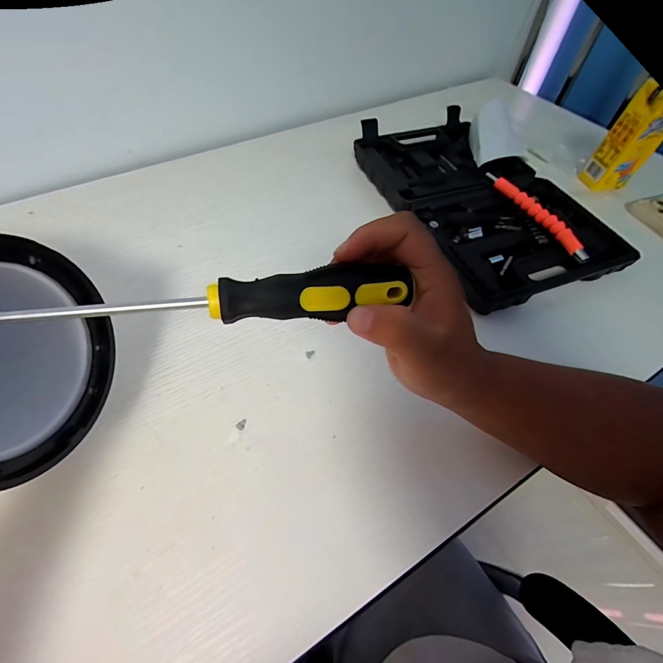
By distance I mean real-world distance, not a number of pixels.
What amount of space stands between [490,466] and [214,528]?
0.718ft

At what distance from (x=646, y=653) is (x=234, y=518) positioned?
25.7 cm

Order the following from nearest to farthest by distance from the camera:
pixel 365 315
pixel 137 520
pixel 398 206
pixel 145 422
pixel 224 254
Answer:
pixel 365 315
pixel 137 520
pixel 145 422
pixel 224 254
pixel 398 206

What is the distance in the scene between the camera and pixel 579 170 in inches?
21.65

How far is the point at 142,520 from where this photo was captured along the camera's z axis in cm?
25.9

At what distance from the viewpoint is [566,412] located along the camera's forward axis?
247 millimetres

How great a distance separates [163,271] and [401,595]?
0.44m

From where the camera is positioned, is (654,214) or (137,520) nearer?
(137,520)

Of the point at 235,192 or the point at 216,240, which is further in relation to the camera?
the point at 235,192

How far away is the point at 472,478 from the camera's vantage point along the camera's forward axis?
28.3 centimetres

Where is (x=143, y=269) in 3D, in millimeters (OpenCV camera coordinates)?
(-213, -71, 399)

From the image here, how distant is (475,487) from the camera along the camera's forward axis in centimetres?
27.9

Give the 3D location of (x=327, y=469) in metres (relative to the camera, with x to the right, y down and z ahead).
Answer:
(-0.003, 0.110, 0.280)

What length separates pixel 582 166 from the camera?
1.775ft

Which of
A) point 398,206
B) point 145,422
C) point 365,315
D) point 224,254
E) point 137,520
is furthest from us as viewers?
point 398,206

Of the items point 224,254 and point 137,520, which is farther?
point 224,254

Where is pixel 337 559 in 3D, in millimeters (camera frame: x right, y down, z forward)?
(4, 161, 248)

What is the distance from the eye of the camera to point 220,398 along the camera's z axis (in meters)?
0.31

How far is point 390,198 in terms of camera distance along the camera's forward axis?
1.535 ft

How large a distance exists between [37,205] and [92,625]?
19.24 inches

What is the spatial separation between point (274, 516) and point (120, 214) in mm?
432

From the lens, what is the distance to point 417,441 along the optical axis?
29.8cm

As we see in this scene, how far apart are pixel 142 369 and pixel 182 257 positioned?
5.75 inches
